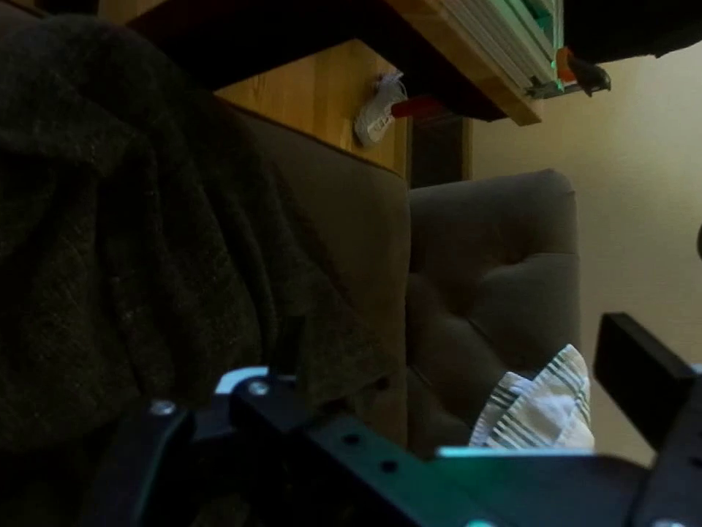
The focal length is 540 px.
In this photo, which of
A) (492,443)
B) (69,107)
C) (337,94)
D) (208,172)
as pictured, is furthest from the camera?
(337,94)

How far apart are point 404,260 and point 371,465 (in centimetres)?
81.6

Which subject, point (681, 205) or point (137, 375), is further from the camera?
point (681, 205)

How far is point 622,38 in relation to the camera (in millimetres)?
1140

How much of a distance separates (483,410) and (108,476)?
795 millimetres

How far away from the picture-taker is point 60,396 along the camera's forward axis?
384 mm

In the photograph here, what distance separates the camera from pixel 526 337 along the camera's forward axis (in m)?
0.81

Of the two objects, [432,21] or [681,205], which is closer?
[432,21]

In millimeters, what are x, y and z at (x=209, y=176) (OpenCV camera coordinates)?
(-141, -87, 538)

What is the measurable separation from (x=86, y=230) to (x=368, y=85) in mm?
1371

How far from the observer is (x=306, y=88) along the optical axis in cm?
142.6

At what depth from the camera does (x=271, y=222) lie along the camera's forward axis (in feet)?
1.94

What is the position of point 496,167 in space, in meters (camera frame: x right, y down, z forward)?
(0.572, -0.377, 2.103)

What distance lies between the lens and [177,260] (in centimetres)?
46.5

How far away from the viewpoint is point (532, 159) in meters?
2.03

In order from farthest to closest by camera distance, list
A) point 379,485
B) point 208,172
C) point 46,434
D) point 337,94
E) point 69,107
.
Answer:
point 337,94
point 208,172
point 69,107
point 46,434
point 379,485

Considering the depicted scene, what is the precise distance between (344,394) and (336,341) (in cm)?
6.8

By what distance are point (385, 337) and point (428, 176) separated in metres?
1.17

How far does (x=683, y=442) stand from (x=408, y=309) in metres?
0.84

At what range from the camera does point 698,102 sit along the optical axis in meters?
1.74

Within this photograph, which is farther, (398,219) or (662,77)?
(662,77)

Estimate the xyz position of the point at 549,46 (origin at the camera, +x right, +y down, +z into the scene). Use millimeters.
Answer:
(220, -241, 595)

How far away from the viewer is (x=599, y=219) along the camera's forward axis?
1.88 m
